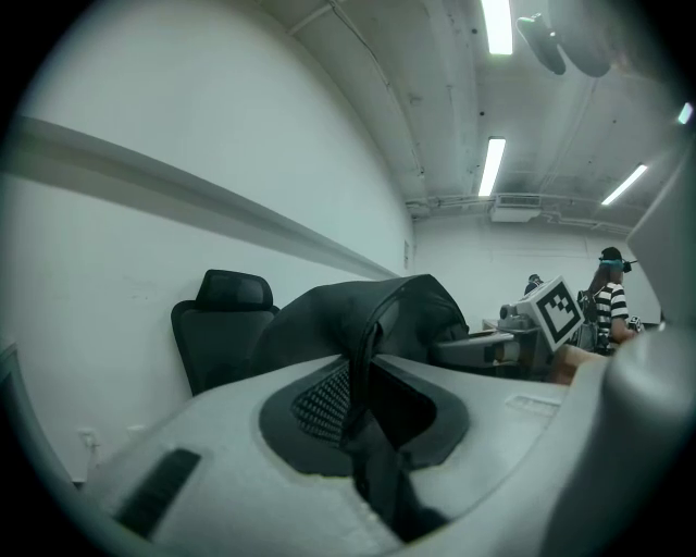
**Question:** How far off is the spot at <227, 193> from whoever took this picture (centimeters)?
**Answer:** 57.0 cm

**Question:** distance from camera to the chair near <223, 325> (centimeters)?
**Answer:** 61.5 cm

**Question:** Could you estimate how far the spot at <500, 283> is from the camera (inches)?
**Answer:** 113.7 in

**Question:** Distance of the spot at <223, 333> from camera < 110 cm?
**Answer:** Yes

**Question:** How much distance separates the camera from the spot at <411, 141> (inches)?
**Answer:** 71.5 in

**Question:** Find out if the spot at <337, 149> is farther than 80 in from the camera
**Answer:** No

